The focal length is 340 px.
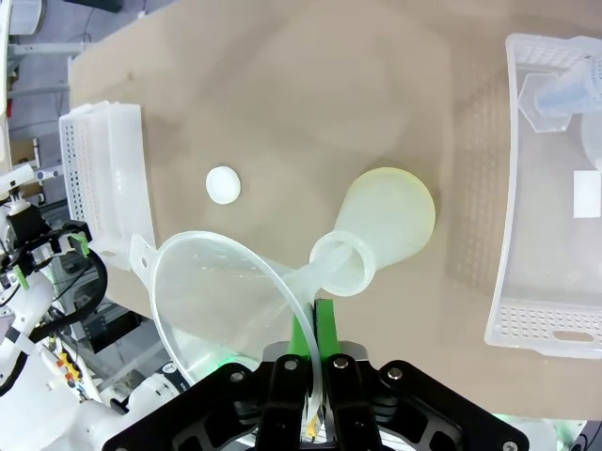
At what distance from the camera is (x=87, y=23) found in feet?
5.244

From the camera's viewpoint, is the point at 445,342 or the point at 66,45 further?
the point at 66,45

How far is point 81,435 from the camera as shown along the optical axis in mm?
510

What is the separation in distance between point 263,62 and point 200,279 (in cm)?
32.2

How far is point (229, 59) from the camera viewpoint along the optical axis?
40.9cm

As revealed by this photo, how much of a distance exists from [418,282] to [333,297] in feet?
0.383

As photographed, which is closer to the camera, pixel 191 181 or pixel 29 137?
pixel 191 181

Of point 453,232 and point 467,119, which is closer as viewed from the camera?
point 467,119

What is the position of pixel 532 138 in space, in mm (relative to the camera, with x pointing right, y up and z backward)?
(235, 94, -283)

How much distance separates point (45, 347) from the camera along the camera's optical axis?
1698 millimetres

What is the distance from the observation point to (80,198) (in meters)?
0.596

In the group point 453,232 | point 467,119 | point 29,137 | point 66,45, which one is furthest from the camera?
point 29,137

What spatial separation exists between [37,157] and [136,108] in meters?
2.727

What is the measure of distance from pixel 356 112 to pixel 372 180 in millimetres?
86

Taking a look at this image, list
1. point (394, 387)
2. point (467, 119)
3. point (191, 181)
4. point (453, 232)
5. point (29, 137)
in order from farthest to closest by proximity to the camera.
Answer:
point (29, 137) → point (191, 181) → point (453, 232) → point (467, 119) → point (394, 387)

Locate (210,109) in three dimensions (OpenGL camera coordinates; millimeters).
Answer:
(-130, 171, -446)

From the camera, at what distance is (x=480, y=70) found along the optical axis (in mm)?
288

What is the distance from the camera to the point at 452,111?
314 millimetres

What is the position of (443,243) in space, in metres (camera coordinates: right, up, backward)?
(0.158, -0.015, -0.360)

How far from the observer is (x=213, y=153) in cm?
46.6

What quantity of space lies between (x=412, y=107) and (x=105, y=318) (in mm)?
1850

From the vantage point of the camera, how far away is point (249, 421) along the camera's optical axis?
0.311ft

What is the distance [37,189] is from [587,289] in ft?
11.160
